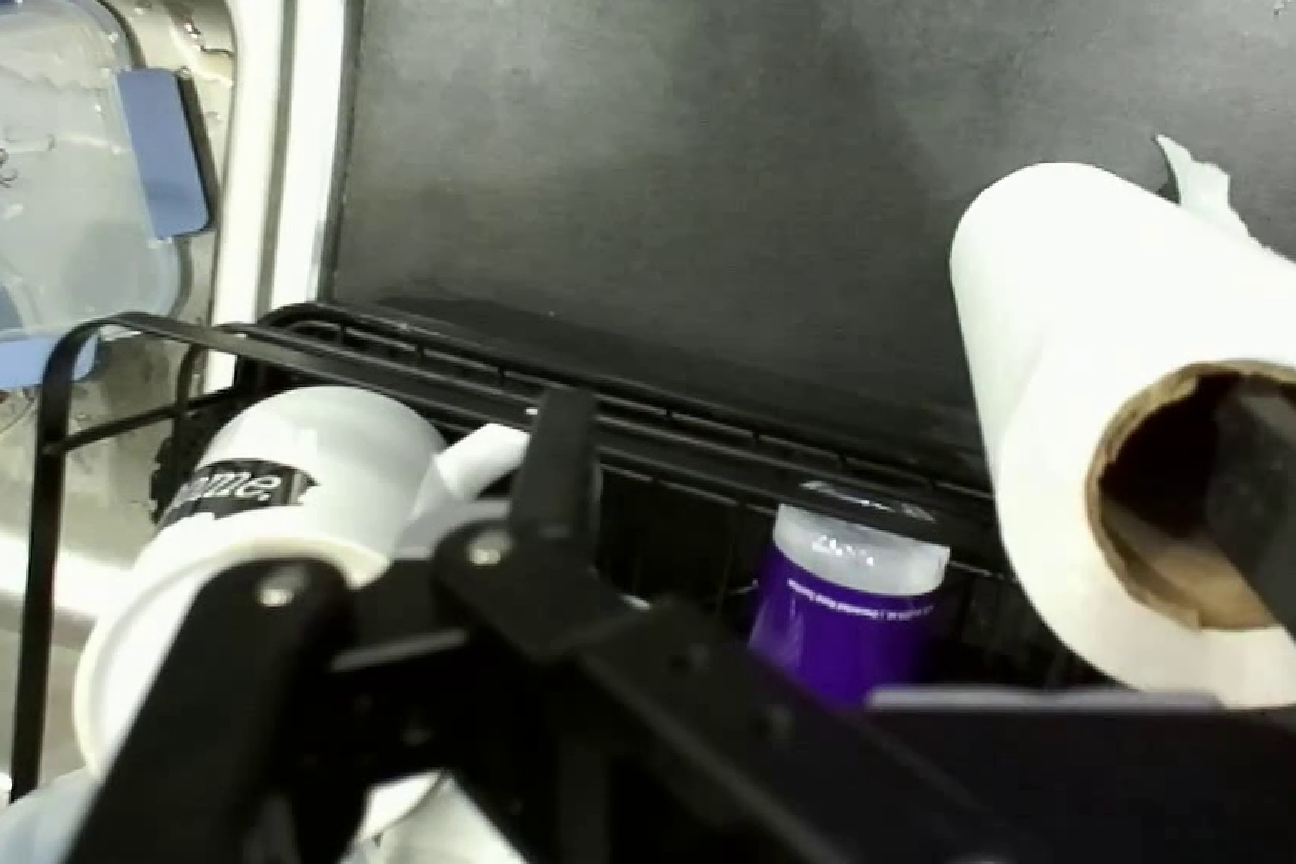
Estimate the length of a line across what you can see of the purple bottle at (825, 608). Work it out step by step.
True size ≈ 4.7 cm
Endpoints: (759, 591), (931, 636)
Size in the image = sqrt((931 - 759)^2 + (636 - 591)^2) = 178 px
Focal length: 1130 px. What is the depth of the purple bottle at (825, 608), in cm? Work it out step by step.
Depth = focal length * true size / size in the image = 1130 * 4.7 / 178 = 29.8 cm
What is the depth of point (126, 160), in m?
0.543
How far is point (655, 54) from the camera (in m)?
0.373
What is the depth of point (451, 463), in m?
0.331
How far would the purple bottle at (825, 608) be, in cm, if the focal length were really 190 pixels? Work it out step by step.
Depth = focal length * true size / size in the image = 190 * 4.7 / 178 = 5.0 cm
